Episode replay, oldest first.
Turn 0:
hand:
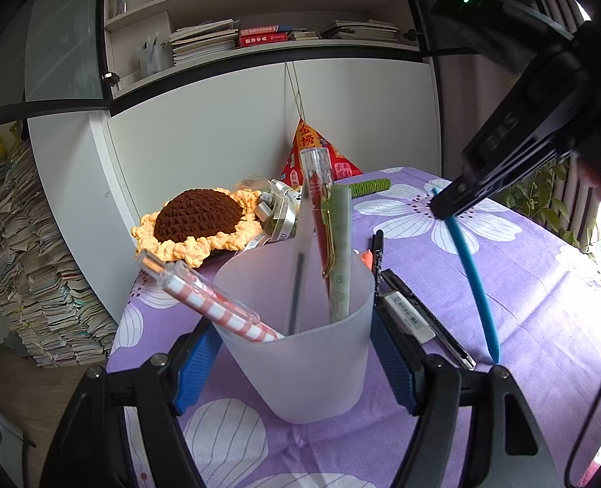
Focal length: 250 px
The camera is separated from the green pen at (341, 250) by 4.5 in.
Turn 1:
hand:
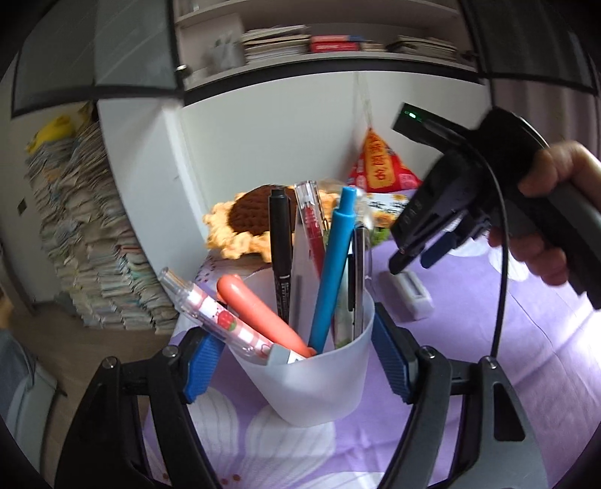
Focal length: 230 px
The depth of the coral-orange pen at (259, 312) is 3.9 in.
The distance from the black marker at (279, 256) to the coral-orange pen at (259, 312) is 1.2 in.
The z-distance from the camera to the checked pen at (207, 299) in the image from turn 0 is 3.1 in.
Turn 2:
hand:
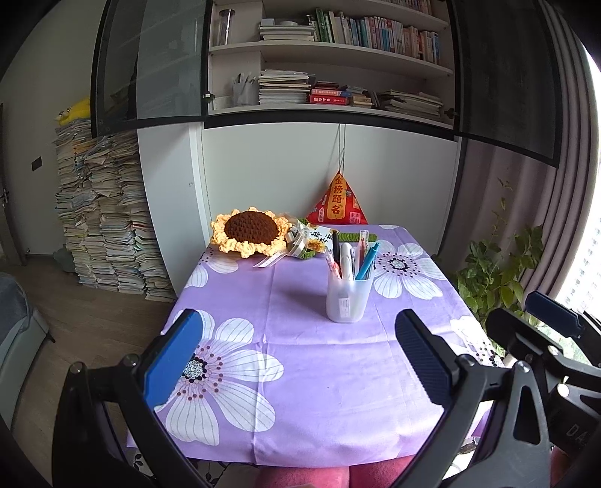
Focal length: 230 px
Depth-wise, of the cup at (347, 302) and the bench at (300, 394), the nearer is the bench.
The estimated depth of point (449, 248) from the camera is 38.9 in.
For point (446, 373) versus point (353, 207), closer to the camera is point (446, 373).
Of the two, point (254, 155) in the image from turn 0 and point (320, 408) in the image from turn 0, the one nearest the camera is point (320, 408) in the image from turn 0.
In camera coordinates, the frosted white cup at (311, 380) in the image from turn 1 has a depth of 3.5 in.
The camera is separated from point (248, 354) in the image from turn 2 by 12.0 in.
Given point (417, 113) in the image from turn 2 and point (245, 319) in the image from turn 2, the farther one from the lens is point (417, 113) in the image from turn 2.
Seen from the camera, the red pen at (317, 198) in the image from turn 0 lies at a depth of 4.7 in.
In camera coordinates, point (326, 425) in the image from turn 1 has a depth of 4.8 in.
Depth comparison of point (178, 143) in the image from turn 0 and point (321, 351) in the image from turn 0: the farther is point (178, 143) in the image from turn 0.
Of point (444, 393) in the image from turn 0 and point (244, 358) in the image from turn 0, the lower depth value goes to point (444, 393) in the image from turn 0.
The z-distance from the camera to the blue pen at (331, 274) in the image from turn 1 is 3.6 in.
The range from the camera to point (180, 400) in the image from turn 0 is 2.4 in.
